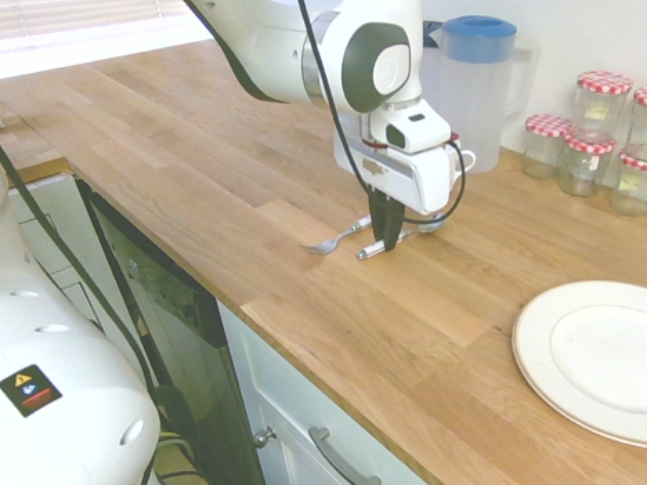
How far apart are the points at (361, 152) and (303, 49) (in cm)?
20.1
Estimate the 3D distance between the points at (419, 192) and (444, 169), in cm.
4.0
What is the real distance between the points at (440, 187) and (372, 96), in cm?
15.3
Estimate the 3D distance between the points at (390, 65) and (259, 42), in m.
0.13
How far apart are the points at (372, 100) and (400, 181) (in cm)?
14.7
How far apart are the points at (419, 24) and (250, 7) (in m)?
0.18
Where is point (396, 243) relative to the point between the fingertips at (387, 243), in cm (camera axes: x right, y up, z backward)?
1.2, -0.1, 1.0
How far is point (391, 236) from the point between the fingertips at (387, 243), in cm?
3.0
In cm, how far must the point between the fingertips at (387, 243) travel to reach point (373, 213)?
5.1
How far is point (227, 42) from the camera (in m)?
0.53
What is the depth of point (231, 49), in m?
0.54
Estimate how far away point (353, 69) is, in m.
0.51
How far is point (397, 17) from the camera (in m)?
0.55
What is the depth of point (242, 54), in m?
0.54
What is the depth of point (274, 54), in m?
0.54
